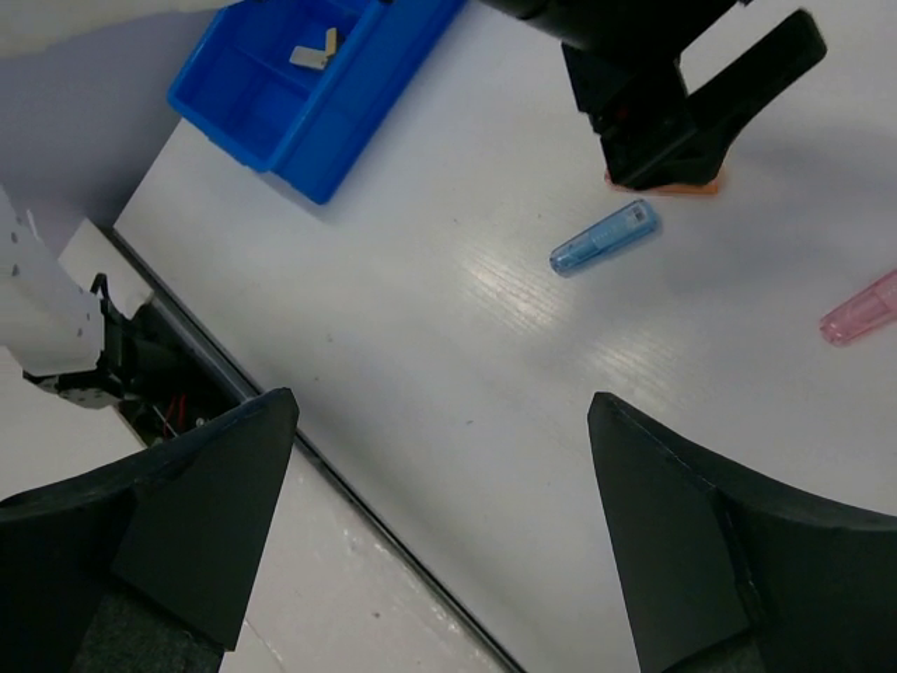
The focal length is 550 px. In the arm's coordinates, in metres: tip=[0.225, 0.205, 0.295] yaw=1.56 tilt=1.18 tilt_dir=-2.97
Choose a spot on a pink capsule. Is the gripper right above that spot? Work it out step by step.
Pink capsule: at (861, 309)
Where the gripper would land: (615, 455)
Error right in the image: about 0.159 m
Error up in the image: about 0.086 m
Image right, in the arm's axes = (cos(yaw), sin(yaw)) = (cos(1.56), sin(1.56)) = (0.011, 1.000)
Image up, in the arm's axes = (-sin(yaw), cos(yaw)) = (-1.000, 0.011)
Move = error right * image right + error up * image up = 0.159 * (0.011, 1.000) + 0.086 * (-1.000, 0.011) = (-0.084, 0.160) m
New position = tip + move = (0.225, 0.205) + (-0.084, 0.160) = (0.141, 0.365) m
Distance to move = sqrt((-0.084)^2 + 0.160^2) = 0.181 m
Lined up (within 0.02 m)? 0.181 >= 0.02, so no
